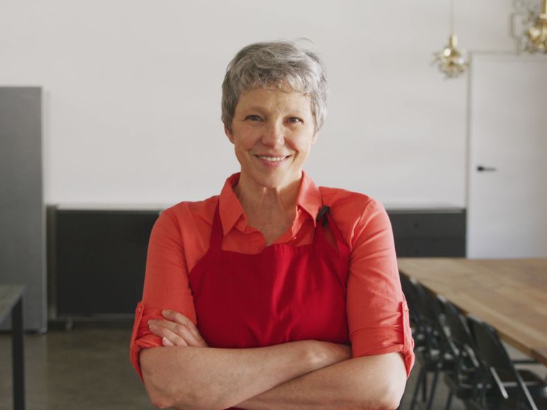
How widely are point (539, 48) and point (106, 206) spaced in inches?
160

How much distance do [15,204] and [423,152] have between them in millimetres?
3902

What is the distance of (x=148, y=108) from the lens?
700cm

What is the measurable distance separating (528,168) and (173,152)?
356 centimetres

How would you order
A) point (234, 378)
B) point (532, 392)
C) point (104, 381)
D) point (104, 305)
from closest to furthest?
point (234, 378) → point (532, 392) → point (104, 381) → point (104, 305)

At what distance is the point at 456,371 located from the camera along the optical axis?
3776mm

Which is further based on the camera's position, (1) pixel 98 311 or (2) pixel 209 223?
(1) pixel 98 311

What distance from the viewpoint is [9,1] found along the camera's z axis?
22.5ft

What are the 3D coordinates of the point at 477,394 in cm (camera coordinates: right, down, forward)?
(98, 91, 351)

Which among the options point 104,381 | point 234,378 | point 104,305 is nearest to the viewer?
point 234,378

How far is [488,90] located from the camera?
726 centimetres

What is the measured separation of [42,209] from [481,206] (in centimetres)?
424

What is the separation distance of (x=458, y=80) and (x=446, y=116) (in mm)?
365

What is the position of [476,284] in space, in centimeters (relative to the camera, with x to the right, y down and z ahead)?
(120, 47, 430)

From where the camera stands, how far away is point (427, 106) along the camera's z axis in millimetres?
7212

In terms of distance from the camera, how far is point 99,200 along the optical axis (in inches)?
277

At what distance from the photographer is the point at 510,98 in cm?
730

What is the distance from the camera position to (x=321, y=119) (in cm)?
171

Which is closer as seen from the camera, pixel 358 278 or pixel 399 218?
pixel 358 278

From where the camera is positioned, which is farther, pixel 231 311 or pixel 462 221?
pixel 462 221

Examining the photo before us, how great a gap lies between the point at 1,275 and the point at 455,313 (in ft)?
14.4

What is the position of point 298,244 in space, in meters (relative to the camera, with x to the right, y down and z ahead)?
(0.06, 0.09, 1.70)

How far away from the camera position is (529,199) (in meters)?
7.42
